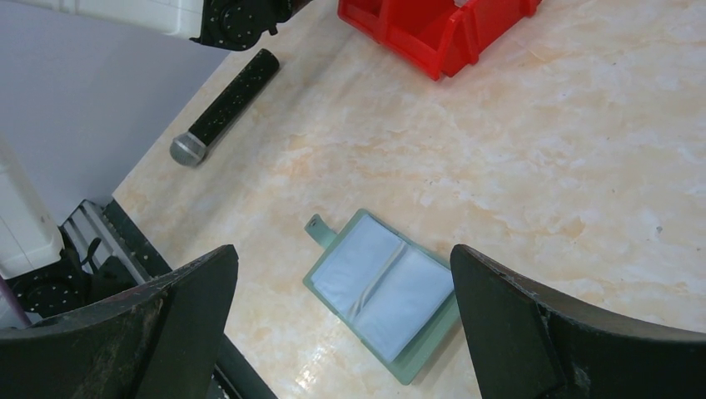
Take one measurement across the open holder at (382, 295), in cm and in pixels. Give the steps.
Physical span: about 10.3 cm
Edge pixels: (341, 320), (417, 244)
Span in pixels = sqrt((417 - 341)^2 + (320 - 244)^2) = 107 px
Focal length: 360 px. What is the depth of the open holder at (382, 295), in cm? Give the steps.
Distance = focal length * physical span / span in pixels = 360 * 10.3 / 107 = 34.7 cm
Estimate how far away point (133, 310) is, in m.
0.078
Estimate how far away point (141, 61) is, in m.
0.667
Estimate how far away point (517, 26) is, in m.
0.434
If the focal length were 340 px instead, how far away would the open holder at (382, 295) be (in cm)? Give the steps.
Distance = focal length * physical span / span in pixels = 340 * 10.3 / 107 = 32.7 cm
